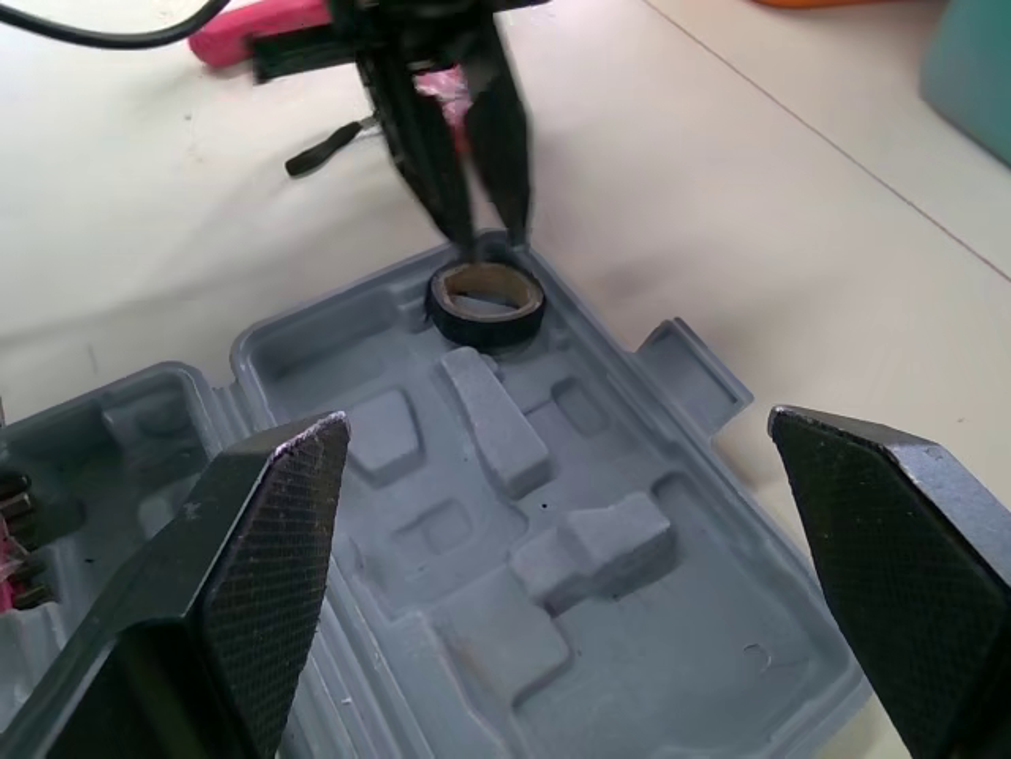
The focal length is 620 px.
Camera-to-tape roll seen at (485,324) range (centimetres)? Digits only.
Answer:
22.4
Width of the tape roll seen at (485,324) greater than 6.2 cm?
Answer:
no
